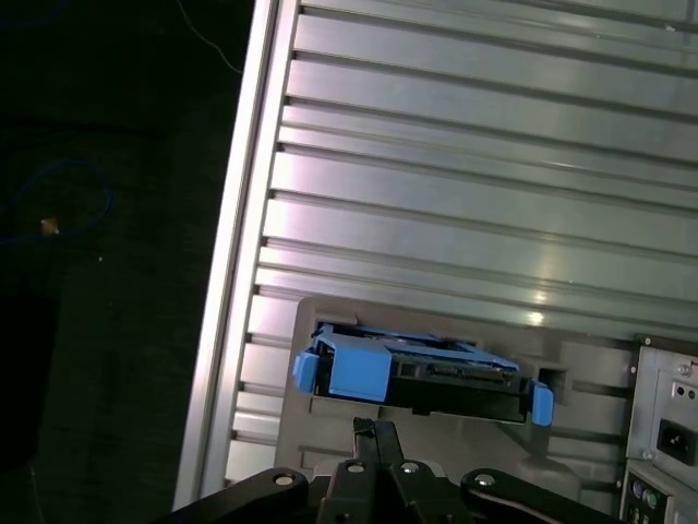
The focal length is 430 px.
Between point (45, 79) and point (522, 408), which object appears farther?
point (45, 79)

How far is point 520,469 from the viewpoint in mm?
215

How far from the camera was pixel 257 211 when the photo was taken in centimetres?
35.4

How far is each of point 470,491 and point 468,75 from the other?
345 mm

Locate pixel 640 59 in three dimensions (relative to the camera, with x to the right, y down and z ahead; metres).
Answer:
(0.250, -0.179, 0.367)

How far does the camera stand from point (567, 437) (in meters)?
0.35

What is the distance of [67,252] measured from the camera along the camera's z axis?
3.795ft

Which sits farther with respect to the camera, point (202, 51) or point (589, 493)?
point (202, 51)

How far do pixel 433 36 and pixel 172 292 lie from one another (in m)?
1.00

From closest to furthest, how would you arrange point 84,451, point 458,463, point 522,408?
point 522,408, point 458,463, point 84,451

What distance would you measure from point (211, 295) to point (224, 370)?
6.2 cm

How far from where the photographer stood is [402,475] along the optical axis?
108 millimetres

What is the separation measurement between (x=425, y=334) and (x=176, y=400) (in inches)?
39.64

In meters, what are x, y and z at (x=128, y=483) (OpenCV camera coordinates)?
(-0.590, 0.574, 1.136)

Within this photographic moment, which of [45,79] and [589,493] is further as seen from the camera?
[45,79]

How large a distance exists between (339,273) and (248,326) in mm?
87

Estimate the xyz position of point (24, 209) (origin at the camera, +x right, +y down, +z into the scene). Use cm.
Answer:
(-88.0, -15.8, 115.4)

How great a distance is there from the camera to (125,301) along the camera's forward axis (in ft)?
3.79

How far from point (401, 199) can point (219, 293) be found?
168mm

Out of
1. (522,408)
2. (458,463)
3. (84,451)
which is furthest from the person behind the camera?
(84,451)

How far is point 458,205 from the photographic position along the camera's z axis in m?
0.36

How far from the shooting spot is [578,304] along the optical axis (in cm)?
36.0

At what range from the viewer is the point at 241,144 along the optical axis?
14.01 inches
